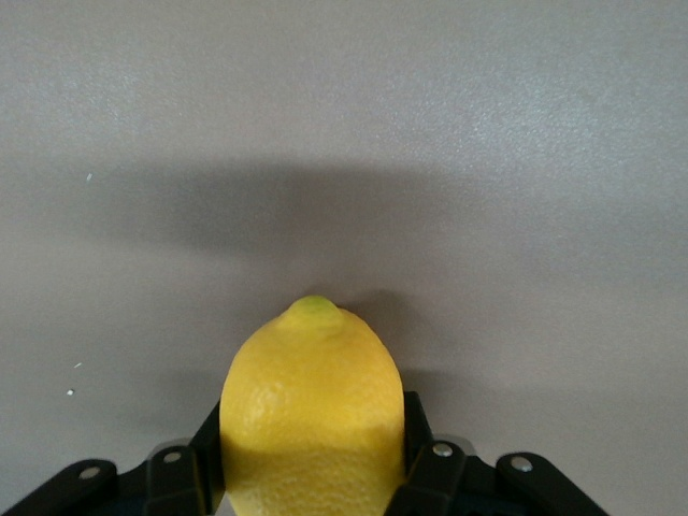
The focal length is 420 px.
Question: how far away is pixel (443, 390) from pixel (268, 258)
I need it in millimetres.
Answer: 86

Question: closer one? pixel (518, 412) / pixel (306, 345)
Answer: pixel (306, 345)

Question: whats closer to the camera pixel (268, 258) or pixel (173, 484)
Answer: pixel (173, 484)

Question: Where along the depth axis is pixel (514, 74), counting from the camera? I need it in millimetres.
Answer: 135

